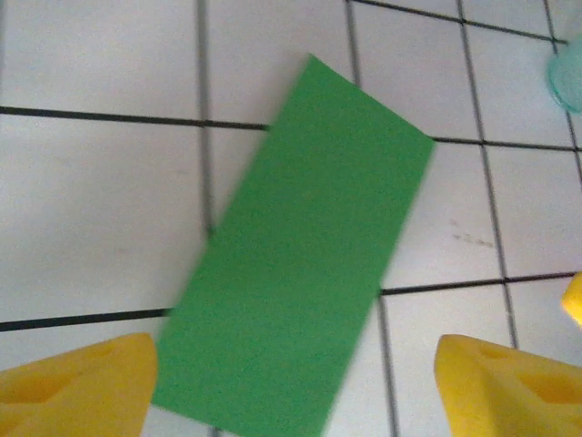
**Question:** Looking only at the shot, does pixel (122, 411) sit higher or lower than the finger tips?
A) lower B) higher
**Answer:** A

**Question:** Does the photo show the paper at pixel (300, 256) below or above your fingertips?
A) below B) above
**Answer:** B

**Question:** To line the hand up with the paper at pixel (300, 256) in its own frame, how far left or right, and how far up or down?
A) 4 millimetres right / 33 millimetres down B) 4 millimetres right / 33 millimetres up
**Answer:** A

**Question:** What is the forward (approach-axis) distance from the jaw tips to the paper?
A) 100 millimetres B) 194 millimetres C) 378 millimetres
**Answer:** A

